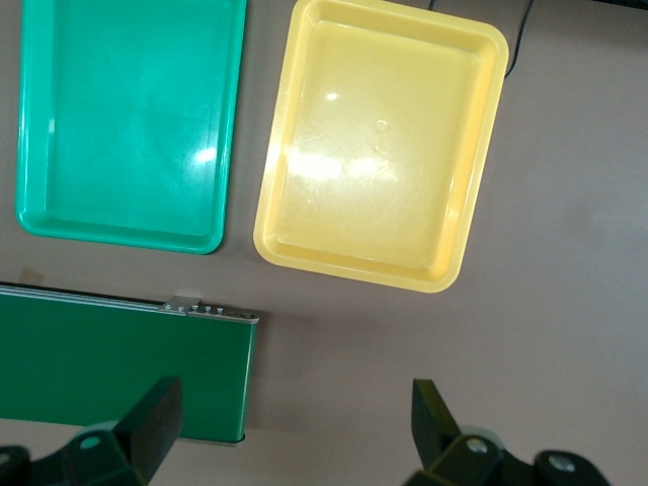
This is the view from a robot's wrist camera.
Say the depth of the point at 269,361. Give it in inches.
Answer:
I'd estimate 21.0 inches.
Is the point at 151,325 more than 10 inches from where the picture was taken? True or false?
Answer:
True.
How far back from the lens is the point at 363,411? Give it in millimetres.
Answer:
About 546 millimetres from the camera.
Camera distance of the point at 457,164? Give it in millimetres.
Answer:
The camera is 506 millimetres from the point at 457,164.
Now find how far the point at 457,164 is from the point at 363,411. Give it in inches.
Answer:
Somewhere around 14.1 inches.
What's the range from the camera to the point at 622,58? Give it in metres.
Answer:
The point at 622,58 sits about 0.502 metres away.
